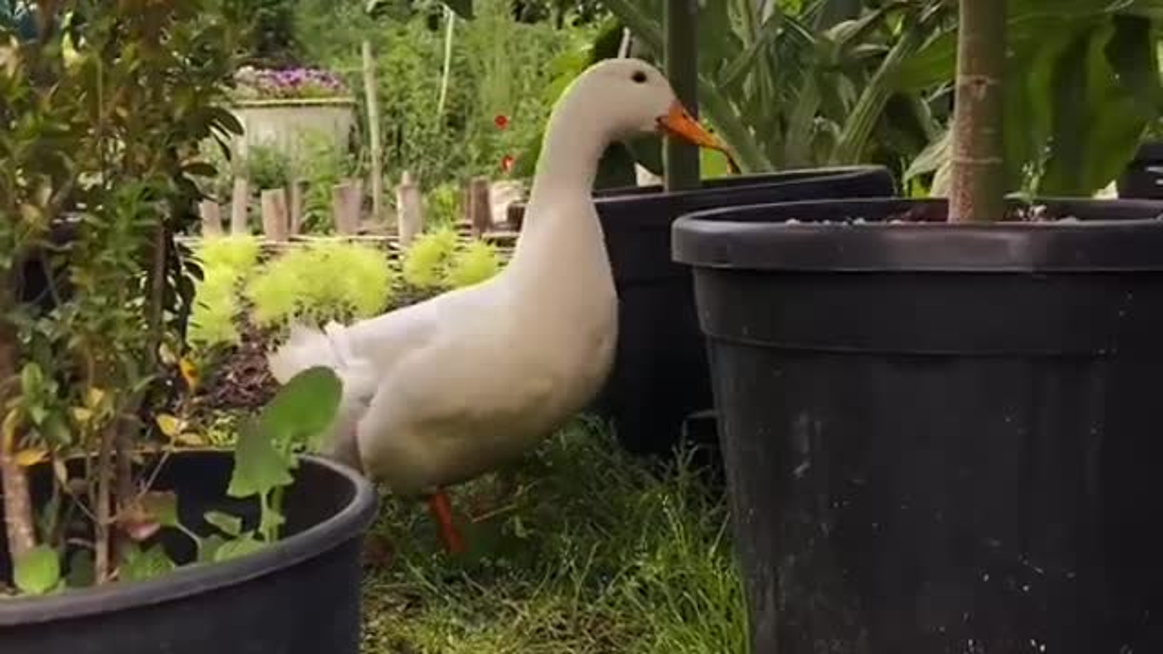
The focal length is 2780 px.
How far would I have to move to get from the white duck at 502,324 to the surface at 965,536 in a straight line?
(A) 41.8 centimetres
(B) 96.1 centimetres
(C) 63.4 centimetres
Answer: (C) 63.4 centimetres
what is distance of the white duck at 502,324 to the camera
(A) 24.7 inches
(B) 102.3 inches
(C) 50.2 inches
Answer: (B) 102.3 inches
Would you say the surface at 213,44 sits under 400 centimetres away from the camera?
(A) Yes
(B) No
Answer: (A) Yes
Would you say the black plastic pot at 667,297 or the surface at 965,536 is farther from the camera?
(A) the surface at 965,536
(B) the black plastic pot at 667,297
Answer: (B) the black plastic pot at 667,297
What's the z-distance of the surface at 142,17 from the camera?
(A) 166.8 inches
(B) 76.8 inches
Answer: (B) 76.8 inches
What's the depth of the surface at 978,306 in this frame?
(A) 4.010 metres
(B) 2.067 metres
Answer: (B) 2.067 metres
